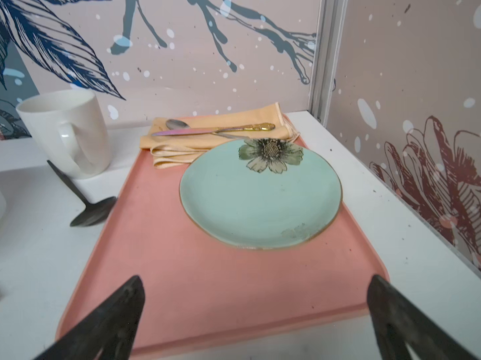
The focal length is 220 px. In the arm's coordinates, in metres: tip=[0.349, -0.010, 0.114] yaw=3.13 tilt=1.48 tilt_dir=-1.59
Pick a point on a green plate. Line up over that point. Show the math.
Green plate: pixel (260, 200)
Going straight down, the gripper lands: below the picture
Gap right in the picture ≈ 0.006 m
Gap up in the picture ≈ 0.156 m
Picture right, in the arm's axes = (cos(yaw), sin(yaw)) = (cos(3.13), sin(3.13)) = (-1.000, 0.012)
Picture up, in the arm's axes = (-sin(yaw), cos(yaw)) = (-0.012, -1.000)
Move = gap right × picture right + gap up × picture up = 0.006 × (-1.000, 0.012) + 0.156 × (-0.012, -1.000) = (-0.008, -0.156) m
Goal = tip + move = (0.349, -0.010) + (-0.008, -0.156) = (0.341, -0.166) m
Distance to move = √((-0.008)² + (-0.156)²) = 0.156 m
Lined up before moving (within 0.02 m)? 0.156 ≥ 0.02, so no
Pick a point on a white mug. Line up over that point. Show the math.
White mug: pixel (66, 131)
Going straight down, the gripper lands: below the picture
Gap right in the picture ≈ -0.215 m
Gap up in the picture ≈ 0.174 m
Picture right, in the arm's axes = (cos(yaw), sin(yaw)) = (cos(3.13), sin(3.13)) = (-1.000, 0.012)
Picture up, in the arm's axes = (-sin(yaw), cos(yaw)) = (-0.012, -1.000)
Move = gap right × picture right + gap up × picture up = -0.215 × (-1.000, 0.012) + 0.174 × (-0.012, -1.000) = (0.213, -0.177) m
Goal = tip + move = (0.349, -0.010) + (0.213, -0.177) = (0.562, -0.187) m
Distance to move = √(0.213² + (-0.177)²) = 0.277 m
Lined up before moving (within 0.02 m)? 0.277 ≥ 0.02, so no
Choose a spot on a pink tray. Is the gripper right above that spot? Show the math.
Pink tray: pixel (215, 293)
Going straight down, the gripper lands: below the picture
Gap right in the picture ≈ -0.034 m
Gap up in the picture ≈ 0.054 m
Picture right, in the arm's axes = (cos(yaw), sin(yaw)) = (cos(3.13), sin(3.13)) = (-1.000, 0.012)
Picture up, in the arm's axes = (-sin(yaw), cos(yaw)) = (-0.012, -1.000)
Move = gap right × picture right + gap up × picture up = -0.034 × (-1.000, 0.012) + 0.054 × (-0.012, -1.000) = (0.033, -0.054) m
Goal = tip + move = (0.349, -0.010) + (0.033, -0.054) = (0.382, -0.064) m
Distance to move = √(0.033² + (-0.054)²) = 0.063 m
Lined up (within 0.02 m)? 0.063 ≥ 0.02, so no
